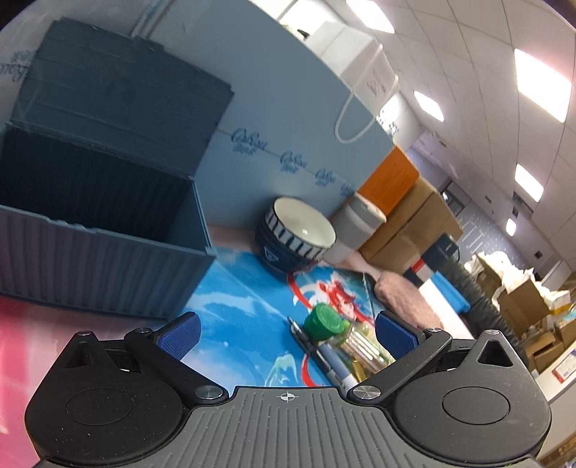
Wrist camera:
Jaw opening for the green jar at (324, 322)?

approximately 4.5 centimeters

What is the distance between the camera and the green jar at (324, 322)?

approximately 32.1 centimeters

